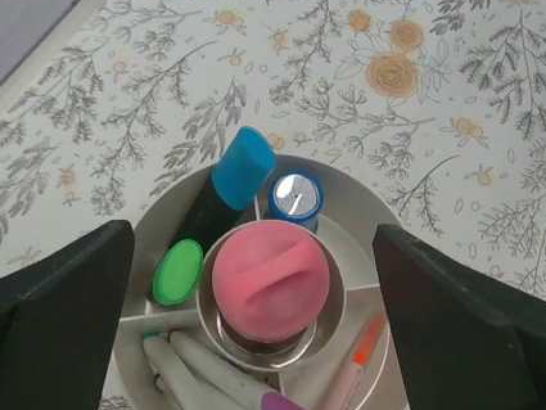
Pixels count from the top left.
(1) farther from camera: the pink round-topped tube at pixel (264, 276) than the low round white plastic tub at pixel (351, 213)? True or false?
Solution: false
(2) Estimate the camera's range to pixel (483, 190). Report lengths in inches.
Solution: 14.0 inches
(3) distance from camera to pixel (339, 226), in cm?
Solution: 29.8 centimetres
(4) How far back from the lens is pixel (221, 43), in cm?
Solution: 39.0 centimetres
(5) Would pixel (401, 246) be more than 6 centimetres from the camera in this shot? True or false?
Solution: true
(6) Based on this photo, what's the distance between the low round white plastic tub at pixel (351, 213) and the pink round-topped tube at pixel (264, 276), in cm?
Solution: 12.0 centimetres
